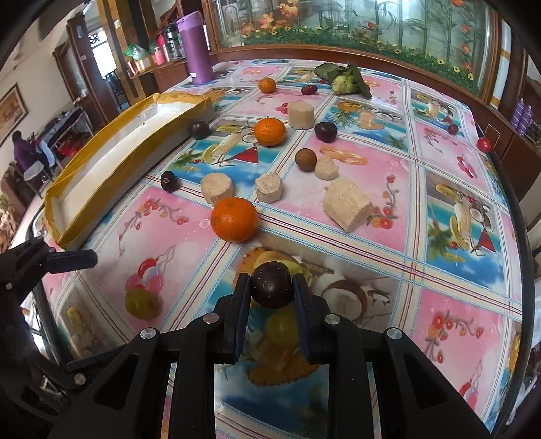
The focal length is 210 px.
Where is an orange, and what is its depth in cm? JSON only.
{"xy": [233, 217], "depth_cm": 14.0}
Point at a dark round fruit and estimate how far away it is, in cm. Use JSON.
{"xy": [271, 288], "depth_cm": 10.8}
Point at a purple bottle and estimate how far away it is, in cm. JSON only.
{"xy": [202, 57], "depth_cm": 38.2}
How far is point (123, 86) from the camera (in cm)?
149.3
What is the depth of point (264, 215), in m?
0.17
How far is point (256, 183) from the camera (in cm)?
17.1
